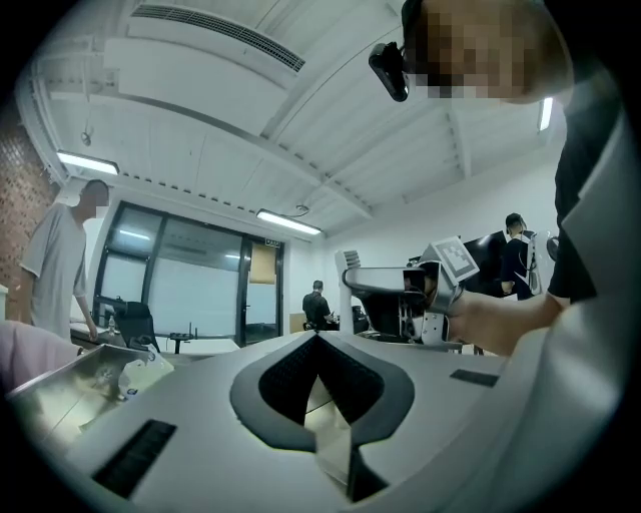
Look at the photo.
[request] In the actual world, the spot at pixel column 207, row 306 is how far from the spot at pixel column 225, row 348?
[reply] It's about 93 cm.
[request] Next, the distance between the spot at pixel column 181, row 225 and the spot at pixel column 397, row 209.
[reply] My estimate is 408 cm.
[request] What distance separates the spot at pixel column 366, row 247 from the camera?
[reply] Depth: 304 cm.
